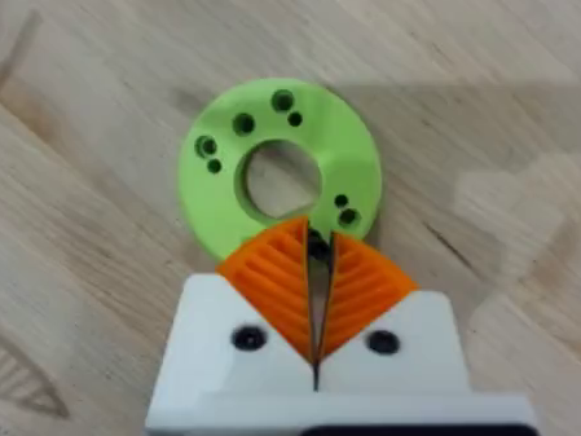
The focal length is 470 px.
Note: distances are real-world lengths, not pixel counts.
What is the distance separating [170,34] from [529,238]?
0.20m

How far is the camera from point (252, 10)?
0.719ft

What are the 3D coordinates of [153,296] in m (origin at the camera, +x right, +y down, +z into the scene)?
(-0.068, 0.039, 0.238)

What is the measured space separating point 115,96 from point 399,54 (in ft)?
0.44

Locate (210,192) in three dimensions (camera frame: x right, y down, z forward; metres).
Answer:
(-0.037, -0.012, 0.217)

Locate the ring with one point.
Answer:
(272, 133)

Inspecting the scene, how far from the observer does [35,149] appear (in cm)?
23.4

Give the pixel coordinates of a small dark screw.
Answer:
[318, 250]

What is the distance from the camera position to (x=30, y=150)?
0.769 ft

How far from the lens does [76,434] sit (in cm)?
24.9

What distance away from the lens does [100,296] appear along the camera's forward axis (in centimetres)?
24.0

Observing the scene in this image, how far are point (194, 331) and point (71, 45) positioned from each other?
0.530ft

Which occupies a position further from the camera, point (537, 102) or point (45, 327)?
point (45, 327)

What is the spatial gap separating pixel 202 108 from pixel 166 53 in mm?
30

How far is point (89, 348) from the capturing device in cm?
24.4

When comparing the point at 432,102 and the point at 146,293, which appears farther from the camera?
the point at 146,293

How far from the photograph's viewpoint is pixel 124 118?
0.752 feet

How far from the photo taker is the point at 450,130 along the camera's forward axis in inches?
8.59
